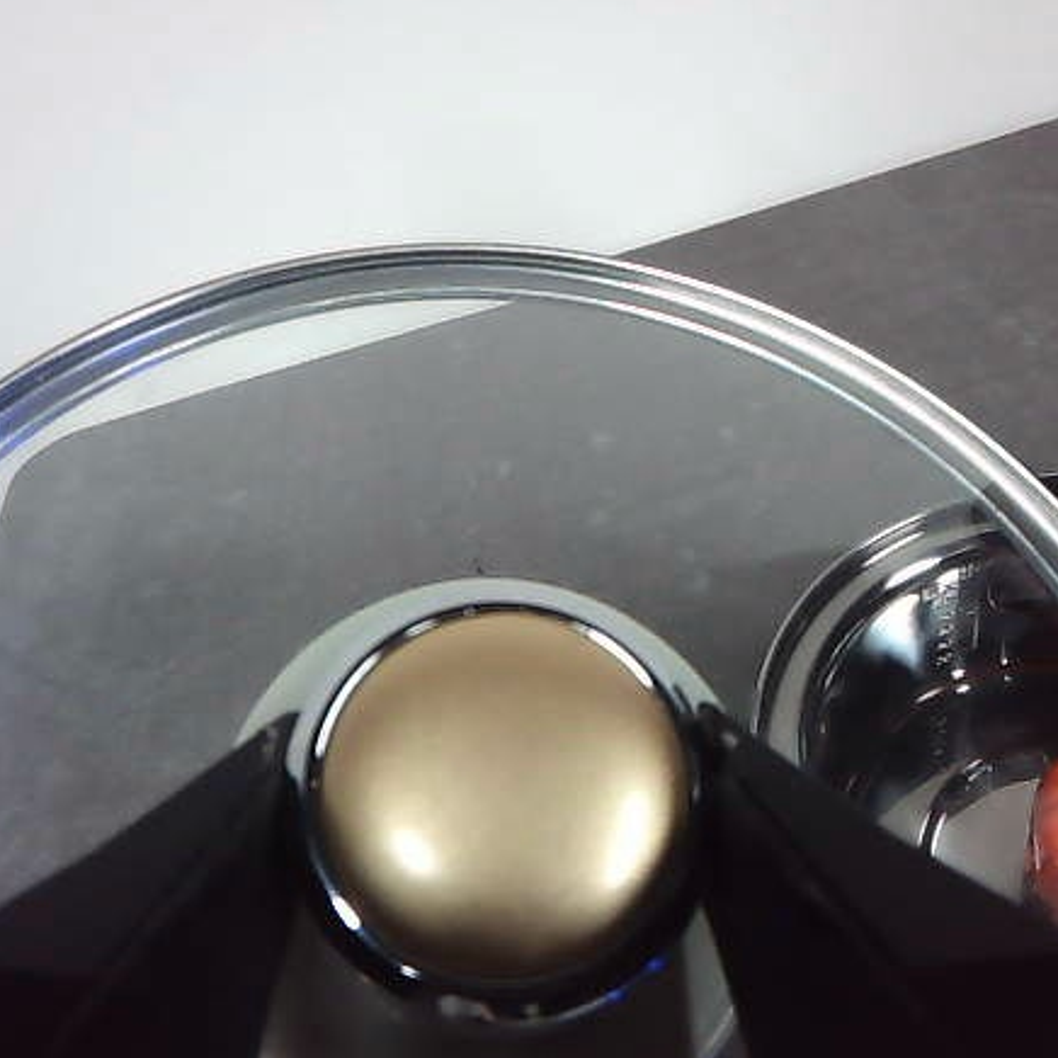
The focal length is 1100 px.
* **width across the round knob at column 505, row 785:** 3.6 centimeters
